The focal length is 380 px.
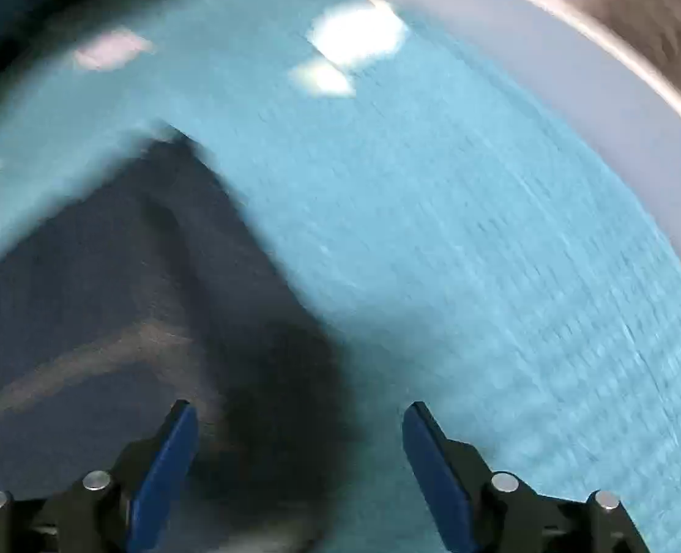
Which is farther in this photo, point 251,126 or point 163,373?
point 251,126

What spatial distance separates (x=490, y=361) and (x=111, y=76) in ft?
1.42

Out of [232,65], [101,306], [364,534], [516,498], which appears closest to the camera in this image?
[516,498]

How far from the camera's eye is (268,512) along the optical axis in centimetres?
17.0

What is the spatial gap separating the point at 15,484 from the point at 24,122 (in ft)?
1.46

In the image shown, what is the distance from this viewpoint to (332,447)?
180 millimetres

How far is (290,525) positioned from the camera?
0.548 feet

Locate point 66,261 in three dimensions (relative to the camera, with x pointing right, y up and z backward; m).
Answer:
(-0.203, 0.016, -0.229)

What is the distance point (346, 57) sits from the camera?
0.853 feet

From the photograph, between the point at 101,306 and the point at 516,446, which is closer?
the point at 516,446

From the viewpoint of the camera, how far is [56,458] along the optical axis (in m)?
0.17

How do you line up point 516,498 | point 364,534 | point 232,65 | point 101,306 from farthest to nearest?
1. point 232,65
2. point 101,306
3. point 364,534
4. point 516,498

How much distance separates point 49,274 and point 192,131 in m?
0.15

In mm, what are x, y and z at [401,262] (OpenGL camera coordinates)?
(33, 8, -202)

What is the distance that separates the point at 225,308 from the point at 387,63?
21.5cm

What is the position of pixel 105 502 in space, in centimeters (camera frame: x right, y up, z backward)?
(-4.8, -4.7, -5.7)

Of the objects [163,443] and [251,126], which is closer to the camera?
[163,443]

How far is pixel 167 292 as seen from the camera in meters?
0.21

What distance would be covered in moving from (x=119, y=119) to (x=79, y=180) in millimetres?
65

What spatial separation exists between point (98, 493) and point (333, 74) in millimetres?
281

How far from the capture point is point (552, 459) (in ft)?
0.53

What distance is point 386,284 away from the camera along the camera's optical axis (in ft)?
0.66

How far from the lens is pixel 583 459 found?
158mm
